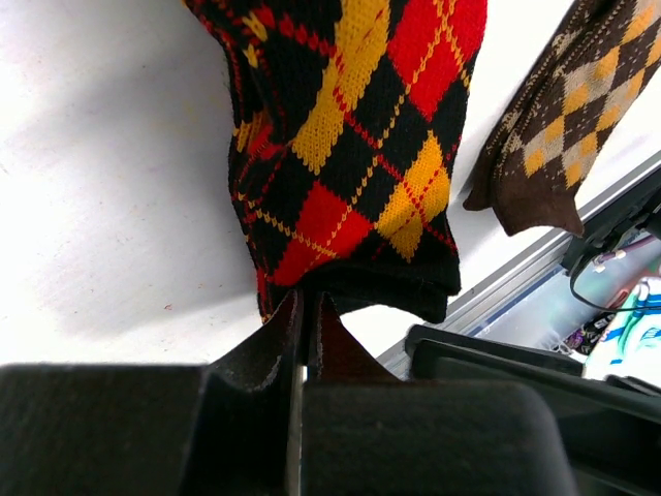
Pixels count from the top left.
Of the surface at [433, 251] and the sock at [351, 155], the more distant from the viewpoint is the surface at [433, 251].
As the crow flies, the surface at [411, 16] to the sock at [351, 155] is 0.035 meters.
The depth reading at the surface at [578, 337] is 0.744 meters.
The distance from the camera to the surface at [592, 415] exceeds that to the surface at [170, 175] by 0.023 meters.
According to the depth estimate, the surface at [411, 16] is 0.089 meters from the camera.
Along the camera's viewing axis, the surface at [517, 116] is 0.152 meters out.
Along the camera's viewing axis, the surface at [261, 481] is 0.063 meters out.
